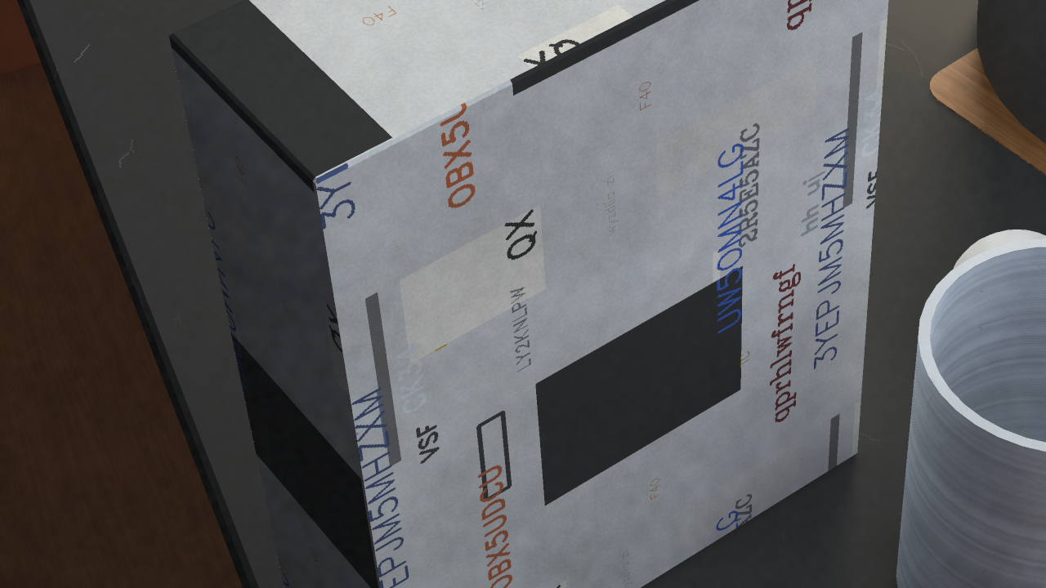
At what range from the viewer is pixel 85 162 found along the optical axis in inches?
33.42

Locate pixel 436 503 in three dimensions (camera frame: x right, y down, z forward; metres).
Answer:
(-0.022, 0.053, 0.613)

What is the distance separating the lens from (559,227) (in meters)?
0.577

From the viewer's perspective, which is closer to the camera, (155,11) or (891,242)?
(891,242)

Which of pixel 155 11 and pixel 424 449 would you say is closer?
pixel 424 449

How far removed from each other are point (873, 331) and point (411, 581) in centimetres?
20.7

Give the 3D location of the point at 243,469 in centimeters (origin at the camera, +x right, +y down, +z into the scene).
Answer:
(-8.6, 5.4, 73.9)

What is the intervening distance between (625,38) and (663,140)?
0.127 ft

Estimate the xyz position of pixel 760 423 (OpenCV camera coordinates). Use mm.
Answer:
(67, 37, 685)

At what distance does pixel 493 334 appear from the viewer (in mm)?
586

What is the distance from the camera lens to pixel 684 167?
1.944ft

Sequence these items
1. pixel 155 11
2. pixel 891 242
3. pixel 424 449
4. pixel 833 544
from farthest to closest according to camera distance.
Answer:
pixel 155 11, pixel 891 242, pixel 833 544, pixel 424 449

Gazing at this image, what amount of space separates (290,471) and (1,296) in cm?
119.6

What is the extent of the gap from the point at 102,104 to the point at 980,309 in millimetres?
351

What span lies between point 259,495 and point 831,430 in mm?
173

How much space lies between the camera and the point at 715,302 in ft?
2.085

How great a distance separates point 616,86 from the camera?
0.559m

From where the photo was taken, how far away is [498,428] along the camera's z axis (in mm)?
610

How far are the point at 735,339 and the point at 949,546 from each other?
7.9 centimetres

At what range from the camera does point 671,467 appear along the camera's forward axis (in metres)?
0.670

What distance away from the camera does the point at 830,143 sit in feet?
2.049

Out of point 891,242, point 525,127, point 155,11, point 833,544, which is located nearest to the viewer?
point 525,127

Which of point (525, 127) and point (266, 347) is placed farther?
point (266, 347)
